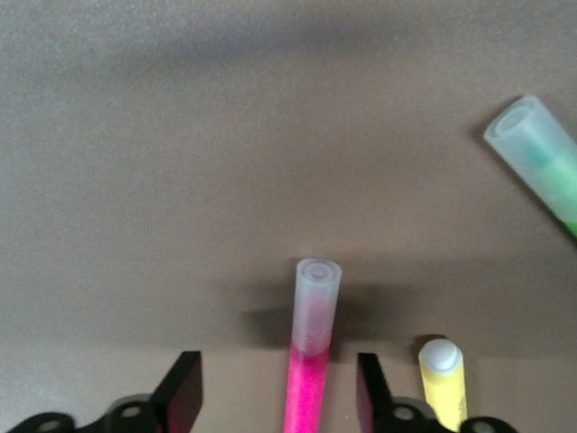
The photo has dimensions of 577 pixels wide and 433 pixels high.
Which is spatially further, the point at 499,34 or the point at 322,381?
the point at 322,381

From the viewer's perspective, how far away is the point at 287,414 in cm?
18.8

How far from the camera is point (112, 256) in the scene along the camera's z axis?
0.170 metres

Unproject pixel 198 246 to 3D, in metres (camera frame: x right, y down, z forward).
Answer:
(-0.034, 0.011, 0.158)

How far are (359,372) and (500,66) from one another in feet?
0.343

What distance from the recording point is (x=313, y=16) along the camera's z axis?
0.112 meters

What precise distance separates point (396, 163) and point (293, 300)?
2.67 inches

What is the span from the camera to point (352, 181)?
5.25 inches

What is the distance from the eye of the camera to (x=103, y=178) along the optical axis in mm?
151

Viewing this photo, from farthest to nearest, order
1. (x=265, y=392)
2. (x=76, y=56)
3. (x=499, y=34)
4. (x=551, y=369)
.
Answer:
(x=265, y=392) > (x=551, y=369) > (x=76, y=56) > (x=499, y=34)

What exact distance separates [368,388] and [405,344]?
0.139 ft

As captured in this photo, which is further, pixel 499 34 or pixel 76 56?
pixel 76 56

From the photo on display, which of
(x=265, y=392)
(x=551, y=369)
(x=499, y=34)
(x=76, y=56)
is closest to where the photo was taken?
(x=499, y=34)

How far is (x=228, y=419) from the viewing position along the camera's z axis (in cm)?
21.1

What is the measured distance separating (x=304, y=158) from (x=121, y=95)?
0.199ft

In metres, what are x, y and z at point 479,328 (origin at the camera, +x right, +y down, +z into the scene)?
(0.072, 0.042, 0.153)

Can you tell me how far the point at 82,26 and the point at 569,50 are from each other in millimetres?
134

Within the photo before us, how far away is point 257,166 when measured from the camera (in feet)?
0.450

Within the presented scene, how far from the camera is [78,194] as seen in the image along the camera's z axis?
0.515ft

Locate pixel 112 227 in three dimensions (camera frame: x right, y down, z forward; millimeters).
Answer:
(-67, 4, 162)

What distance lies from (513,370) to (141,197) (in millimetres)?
157

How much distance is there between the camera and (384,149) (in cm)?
12.6

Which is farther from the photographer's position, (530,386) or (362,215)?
(530,386)
